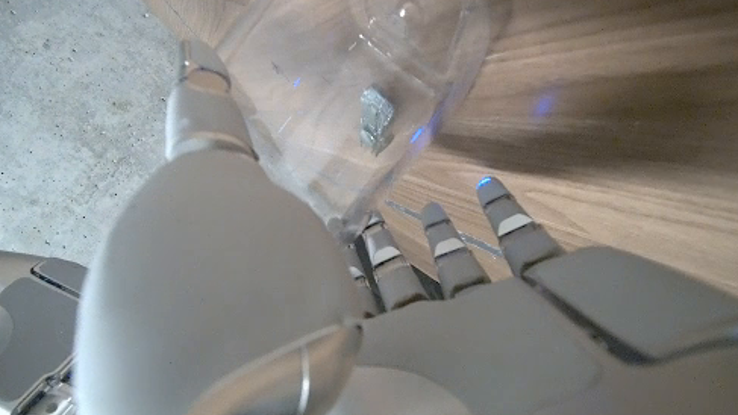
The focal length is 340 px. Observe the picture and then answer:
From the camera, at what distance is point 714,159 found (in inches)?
4.85

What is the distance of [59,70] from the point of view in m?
0.665

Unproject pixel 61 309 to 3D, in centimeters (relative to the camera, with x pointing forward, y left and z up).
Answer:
(18.1, 18.2, -5.6)

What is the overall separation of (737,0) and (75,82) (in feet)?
3.116

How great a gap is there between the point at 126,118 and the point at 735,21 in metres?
0.912

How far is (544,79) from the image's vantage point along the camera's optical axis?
0.477ft

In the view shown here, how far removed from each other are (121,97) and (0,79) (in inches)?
8.56

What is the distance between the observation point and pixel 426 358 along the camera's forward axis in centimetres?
6.2

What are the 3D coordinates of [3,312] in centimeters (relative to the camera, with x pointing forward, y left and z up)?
(16.3, 19.8, -5.2)

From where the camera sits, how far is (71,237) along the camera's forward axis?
2.411 ft

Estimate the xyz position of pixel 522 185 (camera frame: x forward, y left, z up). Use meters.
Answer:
(0.212, -0.090, 0.012)

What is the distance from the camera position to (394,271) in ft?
0.403

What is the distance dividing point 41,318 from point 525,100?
27.5 centimetres

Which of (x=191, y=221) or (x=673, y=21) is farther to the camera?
(x=673, y=21)

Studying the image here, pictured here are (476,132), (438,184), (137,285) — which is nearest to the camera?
(137,285)

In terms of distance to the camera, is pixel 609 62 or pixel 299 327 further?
pixel 609 62

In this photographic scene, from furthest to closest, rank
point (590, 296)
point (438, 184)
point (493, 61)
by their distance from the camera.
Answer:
point (438, 184) → point (493, 61) → point (590, 296)

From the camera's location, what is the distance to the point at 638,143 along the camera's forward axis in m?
0.138

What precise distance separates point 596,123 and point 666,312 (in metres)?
0.101

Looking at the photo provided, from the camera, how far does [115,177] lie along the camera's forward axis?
29.24 inches

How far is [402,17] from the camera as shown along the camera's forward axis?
15.6 centimetres

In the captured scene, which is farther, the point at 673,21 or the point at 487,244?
the point at 487,244
